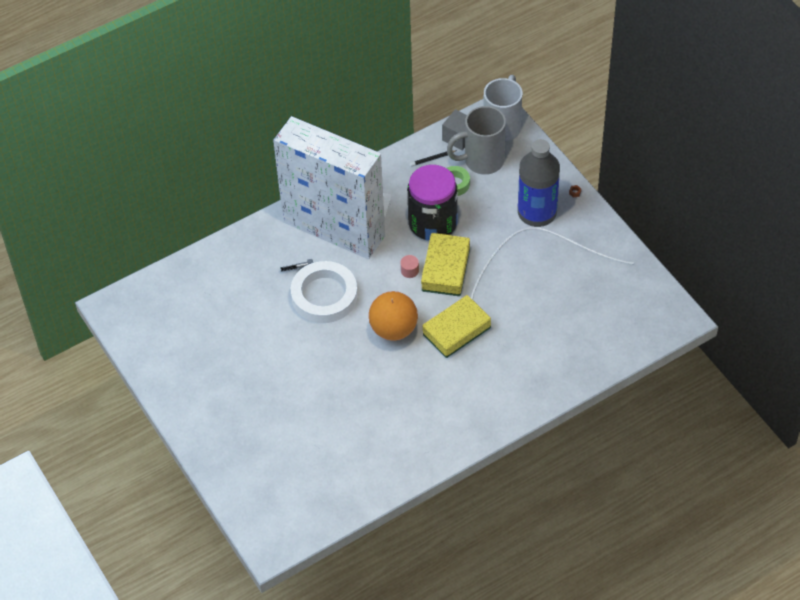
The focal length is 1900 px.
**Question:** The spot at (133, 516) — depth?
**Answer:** It's about 367 centimetres away.

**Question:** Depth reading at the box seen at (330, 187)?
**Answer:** 314 centimetres.

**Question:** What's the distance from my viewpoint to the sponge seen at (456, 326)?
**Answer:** 313 centimetres, roughly.

